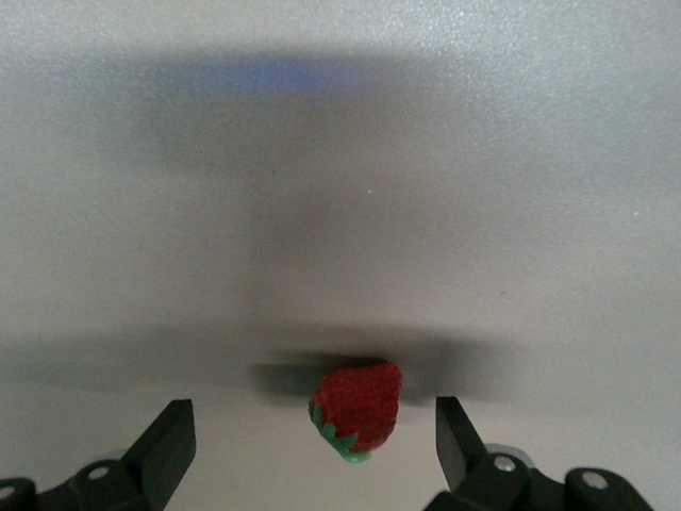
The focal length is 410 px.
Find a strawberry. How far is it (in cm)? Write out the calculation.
Position in the image: (353, 405)
Opposite edges: (326, 439), (396, 366)
Span in the image = sqrt((396 - 326)^2 + (439 - 366)^2) = 101 px
True span ≈ 3.6 cm
Distance from the camera = focal length * true span / span in the image = 410 * 3.6 / 101 = 14.6 cm
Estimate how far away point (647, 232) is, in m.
0.131
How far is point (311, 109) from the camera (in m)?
0.124
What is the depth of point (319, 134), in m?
0.126
